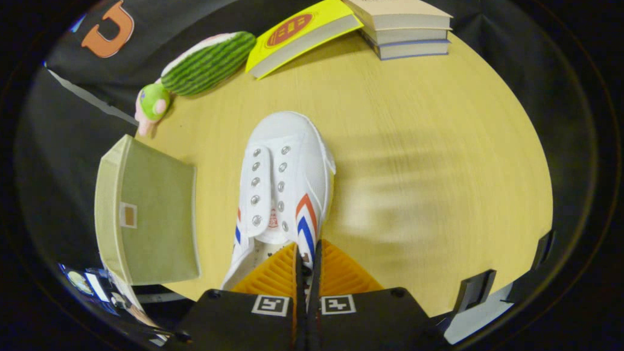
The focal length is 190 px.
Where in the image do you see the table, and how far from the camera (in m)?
[429,156], 0.228 m

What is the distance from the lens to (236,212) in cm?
28.7

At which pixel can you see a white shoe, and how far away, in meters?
[285,184], 0.153 meters

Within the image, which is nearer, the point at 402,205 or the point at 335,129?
the point at 402,205

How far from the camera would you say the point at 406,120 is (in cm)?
25.3

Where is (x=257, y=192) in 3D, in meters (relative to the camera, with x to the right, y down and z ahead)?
(-0.043, 0.015, 0.150)

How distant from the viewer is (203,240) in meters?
0.291

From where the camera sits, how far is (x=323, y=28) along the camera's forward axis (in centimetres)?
24.5

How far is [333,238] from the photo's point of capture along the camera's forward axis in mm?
234

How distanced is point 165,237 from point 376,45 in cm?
53.5

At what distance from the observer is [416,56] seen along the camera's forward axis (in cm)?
27.8

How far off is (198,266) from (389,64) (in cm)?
56.8

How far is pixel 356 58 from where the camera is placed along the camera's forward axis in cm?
32.1

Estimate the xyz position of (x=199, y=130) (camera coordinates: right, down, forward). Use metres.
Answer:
(-0.262, -0.117, 0.387)

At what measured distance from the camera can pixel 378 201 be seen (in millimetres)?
232

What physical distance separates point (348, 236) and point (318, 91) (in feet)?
0.898

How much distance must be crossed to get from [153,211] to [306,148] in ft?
0.898

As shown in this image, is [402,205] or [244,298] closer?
[244,298]

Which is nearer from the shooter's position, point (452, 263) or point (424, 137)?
point (452, 263)

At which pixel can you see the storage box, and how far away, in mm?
(148,216), 214 mm
